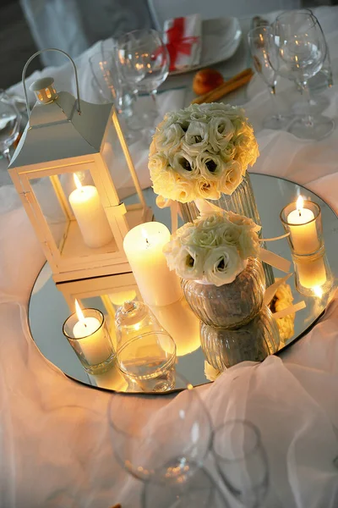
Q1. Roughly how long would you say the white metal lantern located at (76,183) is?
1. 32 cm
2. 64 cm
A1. 1

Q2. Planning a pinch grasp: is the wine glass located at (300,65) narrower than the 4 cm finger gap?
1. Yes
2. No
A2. 2

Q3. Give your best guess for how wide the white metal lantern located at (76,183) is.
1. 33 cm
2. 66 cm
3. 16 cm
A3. 3

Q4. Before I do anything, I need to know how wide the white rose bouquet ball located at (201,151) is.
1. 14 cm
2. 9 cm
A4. 1

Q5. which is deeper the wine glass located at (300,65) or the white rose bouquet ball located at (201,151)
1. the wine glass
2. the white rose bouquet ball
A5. 1

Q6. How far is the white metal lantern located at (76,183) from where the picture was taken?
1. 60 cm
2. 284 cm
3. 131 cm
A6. 3

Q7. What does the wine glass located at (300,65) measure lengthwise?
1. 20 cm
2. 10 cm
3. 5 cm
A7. 1

